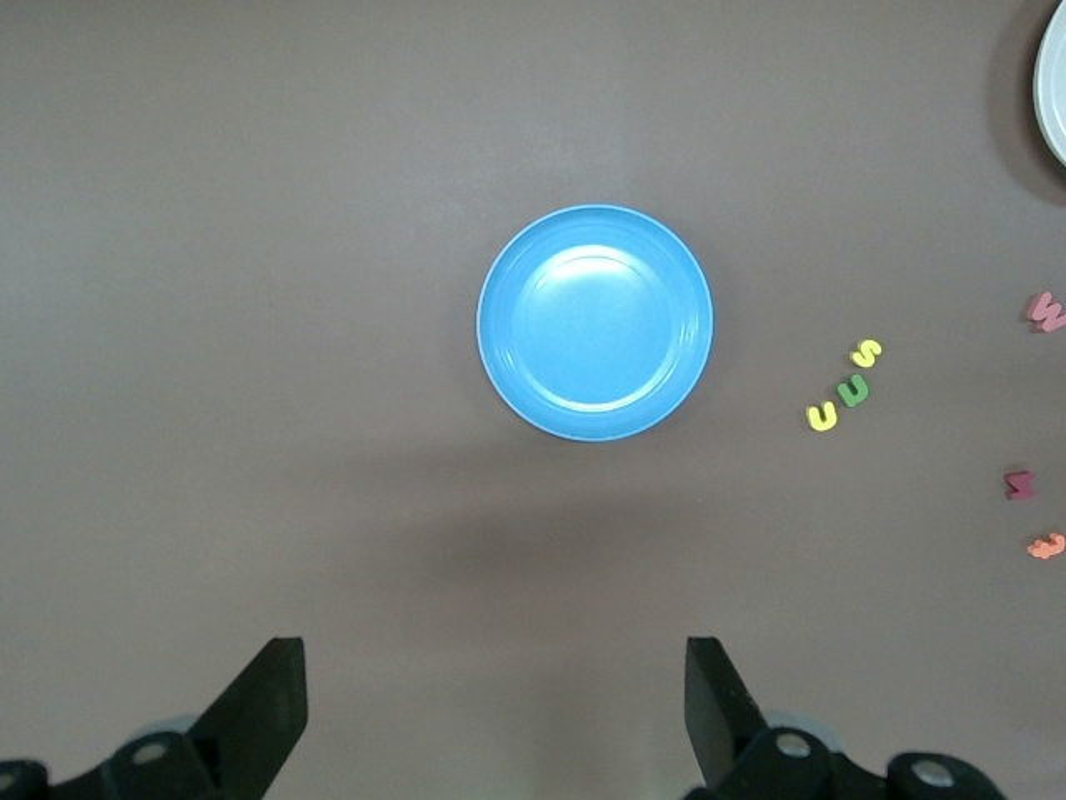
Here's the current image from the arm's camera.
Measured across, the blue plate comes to 7.7 inches.
